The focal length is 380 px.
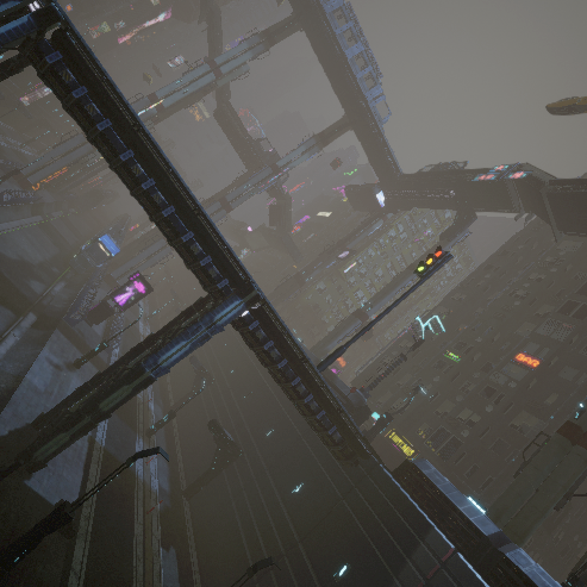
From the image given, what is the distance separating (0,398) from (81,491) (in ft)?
19.1

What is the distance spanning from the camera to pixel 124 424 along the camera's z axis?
28.1 metres

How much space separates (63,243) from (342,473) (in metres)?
45.0

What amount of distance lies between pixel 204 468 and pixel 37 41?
29006 mm

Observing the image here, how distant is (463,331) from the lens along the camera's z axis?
40931 millimetres

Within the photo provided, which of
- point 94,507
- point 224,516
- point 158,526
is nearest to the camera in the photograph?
point 94,507

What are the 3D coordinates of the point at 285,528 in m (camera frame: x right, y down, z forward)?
(-0.41, 13.21, 23.06)

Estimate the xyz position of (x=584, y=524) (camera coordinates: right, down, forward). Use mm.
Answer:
(26223, 20590, 35461)

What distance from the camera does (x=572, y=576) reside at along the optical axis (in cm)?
1754

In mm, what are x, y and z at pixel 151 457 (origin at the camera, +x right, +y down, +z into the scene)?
(-9952, 11450, 28516)

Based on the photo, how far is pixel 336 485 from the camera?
23.4 m

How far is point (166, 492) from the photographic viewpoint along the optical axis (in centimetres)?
2700

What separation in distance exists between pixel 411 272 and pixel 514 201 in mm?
13457

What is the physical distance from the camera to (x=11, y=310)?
26.9 meters

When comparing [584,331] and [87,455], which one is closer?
[87,455]

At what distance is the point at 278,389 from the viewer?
110 ft

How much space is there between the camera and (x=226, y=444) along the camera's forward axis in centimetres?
2916

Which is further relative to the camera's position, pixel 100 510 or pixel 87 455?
pixel 87 455

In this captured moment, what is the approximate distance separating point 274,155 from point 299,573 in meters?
59.6

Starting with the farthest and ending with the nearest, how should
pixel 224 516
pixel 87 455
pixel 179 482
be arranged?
pixel 179 482
pixel 224 516
pixel 87 455

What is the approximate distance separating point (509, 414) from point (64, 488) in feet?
105

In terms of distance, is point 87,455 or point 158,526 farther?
point 158,526

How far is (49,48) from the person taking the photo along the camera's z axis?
1340 centimetres
